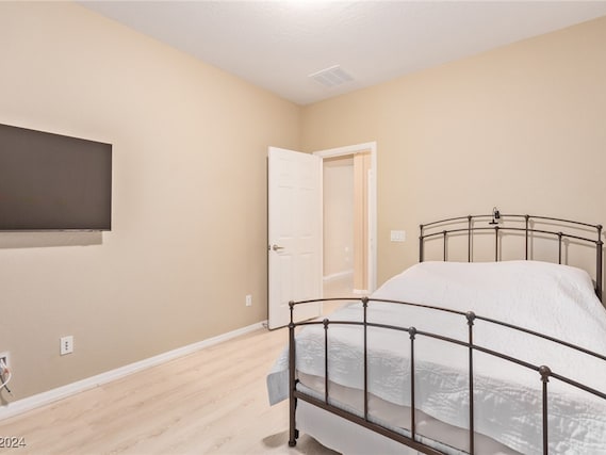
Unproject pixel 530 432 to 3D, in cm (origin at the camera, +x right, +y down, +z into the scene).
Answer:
(77, 69, 111)

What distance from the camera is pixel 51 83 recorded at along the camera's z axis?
2.23m

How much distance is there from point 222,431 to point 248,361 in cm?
94

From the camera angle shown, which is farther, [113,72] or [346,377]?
[113,72]

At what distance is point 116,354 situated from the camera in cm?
257

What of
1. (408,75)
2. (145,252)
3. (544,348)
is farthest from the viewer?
(408,75)

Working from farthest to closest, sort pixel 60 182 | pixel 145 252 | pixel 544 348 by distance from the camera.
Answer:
pixel 145 252
pixel 60 182
pixel 544 348

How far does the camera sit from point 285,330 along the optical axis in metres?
3.65

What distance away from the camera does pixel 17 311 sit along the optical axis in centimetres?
210

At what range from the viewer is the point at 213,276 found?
329 cm

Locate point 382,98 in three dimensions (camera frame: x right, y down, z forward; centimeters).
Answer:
(88, -141, 359)

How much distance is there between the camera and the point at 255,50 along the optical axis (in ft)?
9.63

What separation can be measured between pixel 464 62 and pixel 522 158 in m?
1.06

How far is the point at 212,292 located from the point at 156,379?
36.8 inches

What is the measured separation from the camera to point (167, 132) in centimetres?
291

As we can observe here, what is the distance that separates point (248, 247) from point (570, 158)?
9.86 feet

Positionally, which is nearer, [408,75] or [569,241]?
[569,241]

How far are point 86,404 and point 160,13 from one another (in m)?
2.80

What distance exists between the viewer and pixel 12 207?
2031 millimetres

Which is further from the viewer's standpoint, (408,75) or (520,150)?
(408,75)

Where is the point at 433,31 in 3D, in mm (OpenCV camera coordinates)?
(1057, -1580, 2636)

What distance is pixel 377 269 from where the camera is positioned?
11.9 feet

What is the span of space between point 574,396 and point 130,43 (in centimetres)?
344
